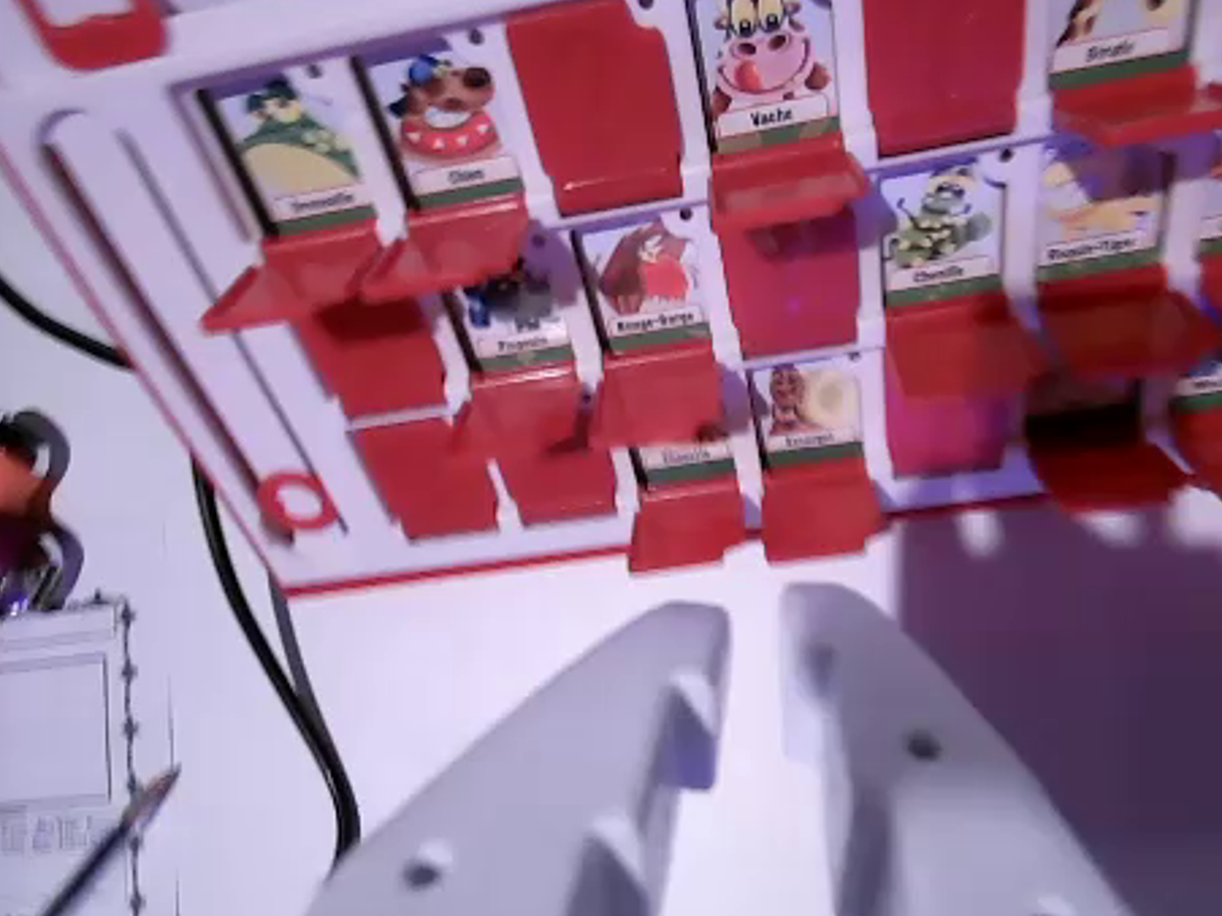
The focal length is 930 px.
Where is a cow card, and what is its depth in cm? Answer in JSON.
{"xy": [762, 31], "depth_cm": 16.9}
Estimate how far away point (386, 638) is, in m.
0.261
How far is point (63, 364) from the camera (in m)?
0.285
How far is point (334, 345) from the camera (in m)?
0.207
